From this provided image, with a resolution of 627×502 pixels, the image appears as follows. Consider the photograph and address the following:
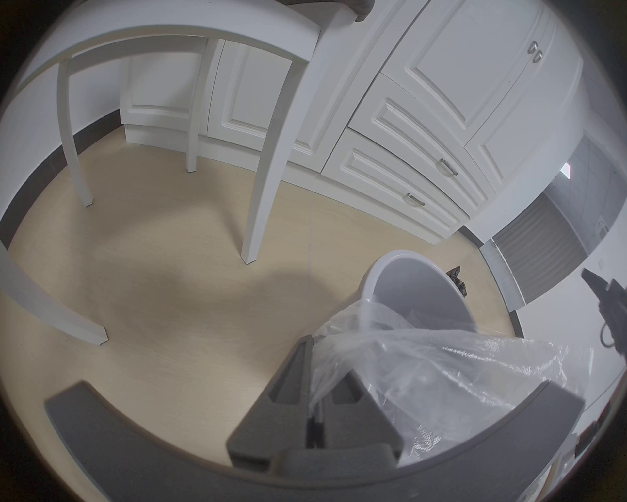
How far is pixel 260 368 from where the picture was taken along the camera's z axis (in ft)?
0.816

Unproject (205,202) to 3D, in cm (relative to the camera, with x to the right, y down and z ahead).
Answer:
(-28.4, -12.9, 39.2)

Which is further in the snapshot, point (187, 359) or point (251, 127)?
point (251, 127)

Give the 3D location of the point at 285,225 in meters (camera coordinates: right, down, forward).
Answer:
(-0.077, -0.075, 0.467)

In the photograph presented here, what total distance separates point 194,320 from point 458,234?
2114 millimetres

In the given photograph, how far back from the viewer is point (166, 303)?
235 mm

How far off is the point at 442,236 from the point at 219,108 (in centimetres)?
113.5

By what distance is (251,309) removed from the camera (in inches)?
11.87

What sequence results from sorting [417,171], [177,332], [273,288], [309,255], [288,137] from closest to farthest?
[288,137]
[177,332]
[273,288]
[309,255]
[417,171]

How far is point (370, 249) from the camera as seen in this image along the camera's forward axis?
56.7 centimetres

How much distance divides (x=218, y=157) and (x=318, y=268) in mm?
510

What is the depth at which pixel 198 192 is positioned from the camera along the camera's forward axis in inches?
15.72

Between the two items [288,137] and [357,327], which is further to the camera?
[288,137]

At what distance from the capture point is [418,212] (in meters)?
0.678

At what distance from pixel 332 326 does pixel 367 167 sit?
57.6cm

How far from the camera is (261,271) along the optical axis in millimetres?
357

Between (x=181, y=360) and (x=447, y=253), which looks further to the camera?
(x=447, y=253)

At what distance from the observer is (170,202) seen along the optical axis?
343 millimetres

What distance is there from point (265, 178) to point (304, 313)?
26.9 centimetres

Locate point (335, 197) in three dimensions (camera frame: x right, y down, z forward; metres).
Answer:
(0.088, -0.212, 0.645)

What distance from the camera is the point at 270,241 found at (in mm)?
413

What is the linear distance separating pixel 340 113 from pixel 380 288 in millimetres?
480

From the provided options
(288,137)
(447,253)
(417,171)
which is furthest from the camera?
(447,253)
